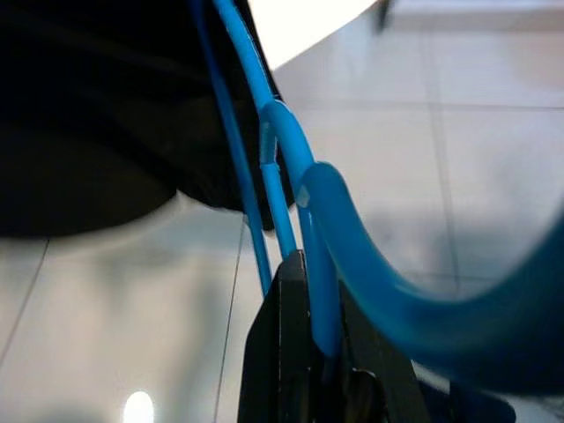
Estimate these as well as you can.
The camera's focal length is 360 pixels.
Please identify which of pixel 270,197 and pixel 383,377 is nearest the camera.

Pixel 383,377.

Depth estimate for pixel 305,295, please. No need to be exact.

7 cm.

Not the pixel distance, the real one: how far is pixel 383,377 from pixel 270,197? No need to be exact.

8 cm.

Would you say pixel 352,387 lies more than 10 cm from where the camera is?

No.

